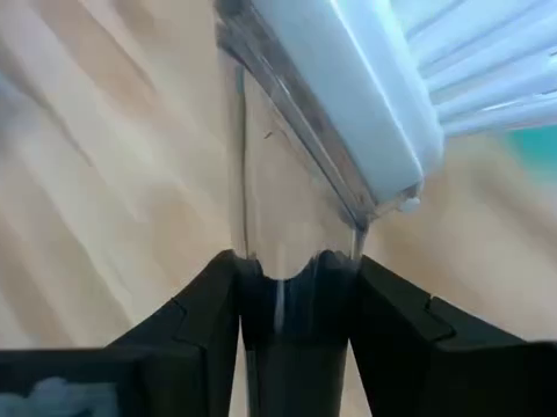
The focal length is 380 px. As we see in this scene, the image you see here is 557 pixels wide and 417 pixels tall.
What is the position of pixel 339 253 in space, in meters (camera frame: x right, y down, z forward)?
(0.013, 0.010, 0.082)

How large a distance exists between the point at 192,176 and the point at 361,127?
0.231 meters

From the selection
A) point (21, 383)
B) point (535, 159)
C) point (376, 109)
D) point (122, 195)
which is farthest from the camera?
point (122, 195)

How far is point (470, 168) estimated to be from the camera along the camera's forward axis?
0.257m

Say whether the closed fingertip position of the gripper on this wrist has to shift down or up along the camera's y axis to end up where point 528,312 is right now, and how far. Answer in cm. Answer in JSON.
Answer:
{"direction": "down", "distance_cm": 4.5}

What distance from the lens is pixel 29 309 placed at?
28.2 cm

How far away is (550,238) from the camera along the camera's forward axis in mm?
240

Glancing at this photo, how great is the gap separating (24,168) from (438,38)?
1.125 ft

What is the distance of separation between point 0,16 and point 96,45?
0.126m

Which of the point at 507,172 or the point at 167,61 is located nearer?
the point at 507,172

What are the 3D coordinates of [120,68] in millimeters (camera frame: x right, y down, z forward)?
(-139, -122, 321)

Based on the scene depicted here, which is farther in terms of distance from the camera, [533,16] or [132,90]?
[132,90]

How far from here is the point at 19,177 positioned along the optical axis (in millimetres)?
311

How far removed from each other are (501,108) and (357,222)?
4.4 cm

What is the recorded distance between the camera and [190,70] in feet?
1.014

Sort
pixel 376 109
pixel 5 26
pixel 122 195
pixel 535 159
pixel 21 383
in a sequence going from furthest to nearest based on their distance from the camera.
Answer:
pixel 5 26, pixel 122 195, pixel 535 159, pixel 376 109, pixel 21 383

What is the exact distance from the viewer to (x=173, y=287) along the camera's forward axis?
0.879 feet

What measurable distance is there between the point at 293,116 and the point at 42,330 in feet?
0.970

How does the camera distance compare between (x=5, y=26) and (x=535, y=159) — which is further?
(x=5, y=26)

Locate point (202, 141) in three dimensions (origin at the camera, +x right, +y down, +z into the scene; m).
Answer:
(-0.060, -0.052, 0.292)

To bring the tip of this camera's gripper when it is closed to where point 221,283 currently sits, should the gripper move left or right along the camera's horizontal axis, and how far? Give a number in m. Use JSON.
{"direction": "left", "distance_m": 0.018}

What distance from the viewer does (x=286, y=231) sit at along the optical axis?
0.079 meters

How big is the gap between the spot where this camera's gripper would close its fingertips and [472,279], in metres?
0.177

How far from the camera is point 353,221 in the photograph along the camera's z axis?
78mm

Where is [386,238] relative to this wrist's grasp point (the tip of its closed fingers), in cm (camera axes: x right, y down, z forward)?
(6.6, 0.2, 14.5)

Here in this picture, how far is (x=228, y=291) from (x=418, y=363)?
3.8cm

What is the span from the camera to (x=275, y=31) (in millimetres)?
65
